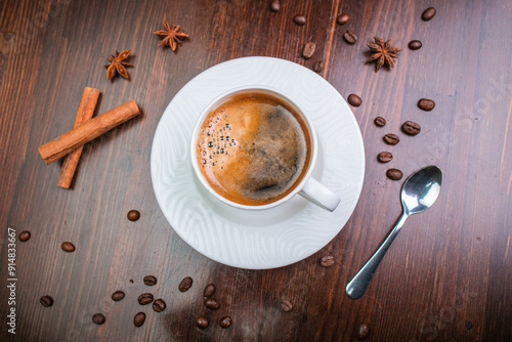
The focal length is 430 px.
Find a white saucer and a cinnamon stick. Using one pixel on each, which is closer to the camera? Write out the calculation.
White saucer: pixel (278, 221), depth ≈ 30.0 cm
Cinnamon stick: pixel (87, 131), depth ≈ 34.1 cm
Comparison: 30.0 < 34.1
Answer: white saucer
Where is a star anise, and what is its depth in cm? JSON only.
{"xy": [382, 53], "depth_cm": 34.9}
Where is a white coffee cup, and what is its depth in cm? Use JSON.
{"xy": [300, 187], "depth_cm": 25.9}
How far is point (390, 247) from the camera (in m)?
0.353
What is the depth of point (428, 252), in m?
0.353
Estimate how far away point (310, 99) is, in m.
0.303
